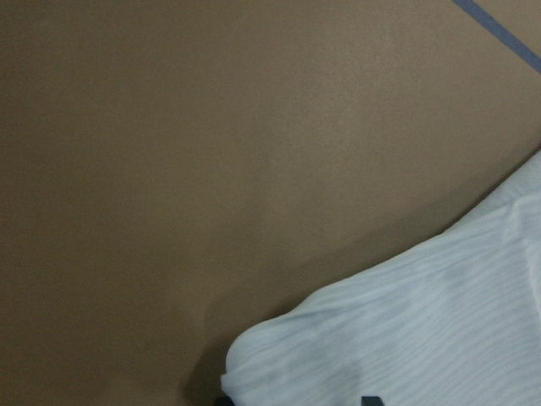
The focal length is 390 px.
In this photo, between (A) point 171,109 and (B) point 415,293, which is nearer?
(A) point 171,109

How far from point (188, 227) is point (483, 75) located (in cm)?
18.6

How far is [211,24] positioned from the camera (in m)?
0.164

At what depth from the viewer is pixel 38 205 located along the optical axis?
0.442ft

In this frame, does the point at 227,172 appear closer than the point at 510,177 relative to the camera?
Yes

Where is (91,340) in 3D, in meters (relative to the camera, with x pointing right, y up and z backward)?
(-0.063, -0.047, -0.138)

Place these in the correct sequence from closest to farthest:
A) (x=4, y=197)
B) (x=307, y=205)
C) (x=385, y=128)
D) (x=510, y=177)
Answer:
(x=4, y=197) < (x=307, y=205) < (x=385, y=128) < (x=510, y=177)

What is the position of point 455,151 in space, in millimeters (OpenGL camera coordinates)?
(98, 29, -210)

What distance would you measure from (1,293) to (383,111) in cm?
17.5

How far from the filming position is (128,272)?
14.4cm

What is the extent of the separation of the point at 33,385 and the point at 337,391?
4.32 inches

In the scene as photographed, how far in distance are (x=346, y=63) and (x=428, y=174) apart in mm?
71

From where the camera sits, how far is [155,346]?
0.145 metres

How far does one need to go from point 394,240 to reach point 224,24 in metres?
0.125

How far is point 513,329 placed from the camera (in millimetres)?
199

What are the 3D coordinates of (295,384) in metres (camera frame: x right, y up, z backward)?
(0.009, -0.068, -0.148)

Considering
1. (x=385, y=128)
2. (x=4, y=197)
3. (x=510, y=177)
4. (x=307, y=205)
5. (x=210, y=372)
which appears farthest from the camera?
(x=510, y=177)

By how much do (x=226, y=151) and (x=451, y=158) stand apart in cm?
12.4

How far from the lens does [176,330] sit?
14.9 cm

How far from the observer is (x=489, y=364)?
0.193 metres

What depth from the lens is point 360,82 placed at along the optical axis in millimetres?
191

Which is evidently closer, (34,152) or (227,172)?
(34,152)

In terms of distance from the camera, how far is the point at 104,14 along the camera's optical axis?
148mm
